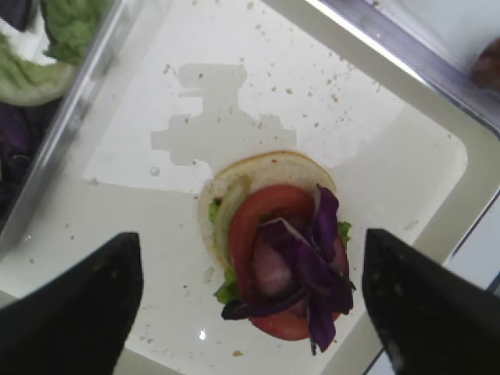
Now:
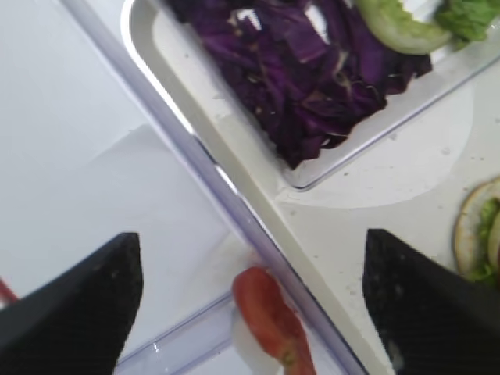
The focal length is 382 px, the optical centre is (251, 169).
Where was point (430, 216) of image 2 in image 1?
[178, 236]
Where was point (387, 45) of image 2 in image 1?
[16, 108]
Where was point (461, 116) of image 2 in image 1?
[147, 134]
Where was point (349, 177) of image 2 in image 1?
[77, 238]
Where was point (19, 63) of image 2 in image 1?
out of view
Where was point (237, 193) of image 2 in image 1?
out of view
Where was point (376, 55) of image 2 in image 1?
[12, 121]
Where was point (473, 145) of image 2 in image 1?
[176, 155]
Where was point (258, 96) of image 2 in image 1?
out of view
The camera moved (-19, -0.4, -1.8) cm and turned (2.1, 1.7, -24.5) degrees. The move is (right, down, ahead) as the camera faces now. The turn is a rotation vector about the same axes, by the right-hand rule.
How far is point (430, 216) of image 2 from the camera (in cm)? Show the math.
Same point in image 1: (178, 236)
Lens distortion: small
With the camera's turn undone = (178, 236) rotated by (-2.1, -1.7, 24.5) degrees = (142, 211)
Shift in x = 142 − 430 = -288 px
Pixels from centre = 142 − 251 = -109 px
Depth = (focal length × move right − pixels from centre × move ahead) / shift = (382 × (-19) − (-109) × (-1.8)) / (-288) = (-7258 − 196.2) / (-288) = -7454.2 / (-288) = 25.9 cm
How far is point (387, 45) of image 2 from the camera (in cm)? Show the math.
Same point in image 1: (16, 108)
Lens distortion: small
With the camera's turn undone = (16, 108) rotated by (-2.1, -1.7, 24.5) degrees = (47, 26)
Shift in x = 47 − 387 = -340 px
Pixels from centre = 47 − 251 = -204 px
Depth = (focal length × move right − pixels from centre × move ahead) / shift = (382 × (-19) − (-204) × (-1.8)) / (-340) = (-7258 − 367.2) / (-340) = -7625.2 / (-340) = 22.4 cm
